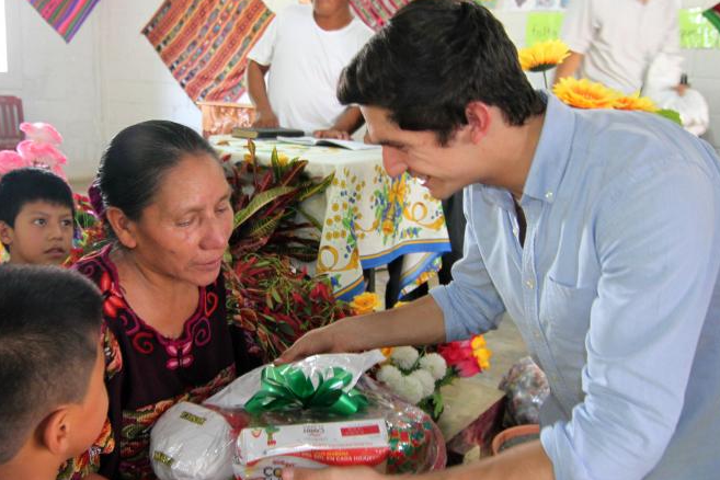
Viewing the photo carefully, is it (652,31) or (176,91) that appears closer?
(652,31)

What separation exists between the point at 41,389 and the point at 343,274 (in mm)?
1729

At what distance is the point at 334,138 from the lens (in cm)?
304

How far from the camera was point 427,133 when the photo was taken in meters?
1.02

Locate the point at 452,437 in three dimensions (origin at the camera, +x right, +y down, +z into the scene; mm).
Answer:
(275, 598, 2047)

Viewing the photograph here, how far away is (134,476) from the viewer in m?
1.24

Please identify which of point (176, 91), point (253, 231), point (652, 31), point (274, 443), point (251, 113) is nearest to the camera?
point (274, 443)

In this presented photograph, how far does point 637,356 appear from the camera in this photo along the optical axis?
887mm

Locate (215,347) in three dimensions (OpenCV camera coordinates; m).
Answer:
(-0.30, 0.23, 1.38)

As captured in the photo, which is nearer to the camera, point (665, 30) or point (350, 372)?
point (350, 372)

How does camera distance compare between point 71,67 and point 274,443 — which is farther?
point 71,67

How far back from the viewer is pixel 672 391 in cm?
90

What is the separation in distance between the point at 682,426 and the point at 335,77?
2.84 meters

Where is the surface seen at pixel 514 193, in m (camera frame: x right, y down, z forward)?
(0.26, -0.08, 1.15)

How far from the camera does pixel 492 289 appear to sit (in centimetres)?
147

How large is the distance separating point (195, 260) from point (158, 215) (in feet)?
0.36

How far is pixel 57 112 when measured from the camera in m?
8.23

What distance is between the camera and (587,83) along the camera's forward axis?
2.20m

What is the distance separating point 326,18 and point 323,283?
199cm

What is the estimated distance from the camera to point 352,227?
255 cm

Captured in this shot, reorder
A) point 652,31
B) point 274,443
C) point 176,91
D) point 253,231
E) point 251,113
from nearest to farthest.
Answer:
1. point 274,443
2. point 253,231
3. point 652,31
4. point 251,113
5. point 176,91

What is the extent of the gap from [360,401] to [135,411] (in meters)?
0.42

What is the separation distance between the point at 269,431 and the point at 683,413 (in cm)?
66
